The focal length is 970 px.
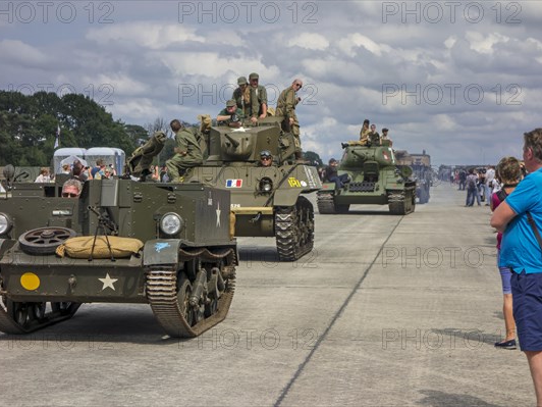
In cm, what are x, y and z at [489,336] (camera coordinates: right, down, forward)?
(217, 132, 959)

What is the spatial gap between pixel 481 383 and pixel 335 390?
3.84 feet

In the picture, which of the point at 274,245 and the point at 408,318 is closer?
the point at 408,318

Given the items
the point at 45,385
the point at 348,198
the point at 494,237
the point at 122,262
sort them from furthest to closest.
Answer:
the point at 348,198, the point at 494,237, the point at 122,262, the point at 45,385

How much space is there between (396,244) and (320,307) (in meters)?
9.82

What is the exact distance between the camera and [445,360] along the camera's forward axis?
8.32 m

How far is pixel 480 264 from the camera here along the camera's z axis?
55.0 feet

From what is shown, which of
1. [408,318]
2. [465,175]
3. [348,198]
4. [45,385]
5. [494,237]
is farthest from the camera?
[465,175]

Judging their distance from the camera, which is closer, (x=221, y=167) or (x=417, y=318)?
(x=417, y=318)

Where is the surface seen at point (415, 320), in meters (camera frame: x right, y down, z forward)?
(1.57, 1.28, 10.55)

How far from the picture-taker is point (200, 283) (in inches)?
388

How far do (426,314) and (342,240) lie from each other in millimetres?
11120

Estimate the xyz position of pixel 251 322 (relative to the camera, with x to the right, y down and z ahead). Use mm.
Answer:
(-214, 1284, 10424)

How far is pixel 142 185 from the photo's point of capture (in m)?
9.71

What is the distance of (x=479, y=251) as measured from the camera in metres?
19.4

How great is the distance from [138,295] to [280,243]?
8.09m

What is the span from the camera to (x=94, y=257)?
8.93 m

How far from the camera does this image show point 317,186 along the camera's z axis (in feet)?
61.4

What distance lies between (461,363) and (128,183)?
372cm

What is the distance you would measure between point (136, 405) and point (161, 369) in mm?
1216

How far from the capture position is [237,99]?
65.5ft

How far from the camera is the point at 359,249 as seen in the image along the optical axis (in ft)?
64.2

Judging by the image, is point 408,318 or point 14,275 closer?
point 14,275
